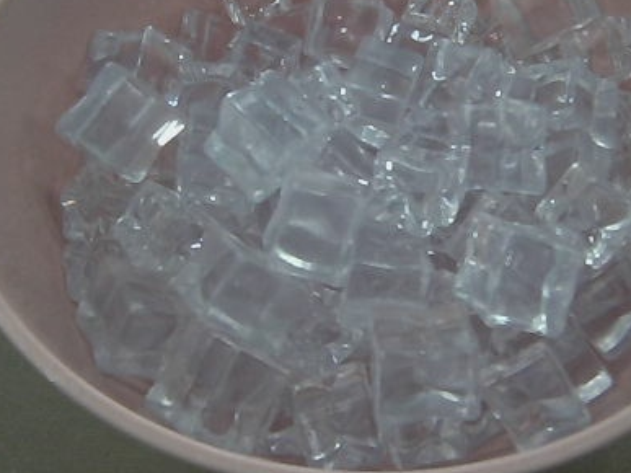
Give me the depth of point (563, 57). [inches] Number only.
8.9
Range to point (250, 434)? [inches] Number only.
7.3
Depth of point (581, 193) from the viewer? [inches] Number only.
7.6
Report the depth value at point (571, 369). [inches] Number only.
7.1
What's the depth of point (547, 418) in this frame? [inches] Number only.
6.8
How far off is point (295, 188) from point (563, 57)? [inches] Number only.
3.8
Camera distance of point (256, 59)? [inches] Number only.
9.5
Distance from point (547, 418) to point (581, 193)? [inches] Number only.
2.3
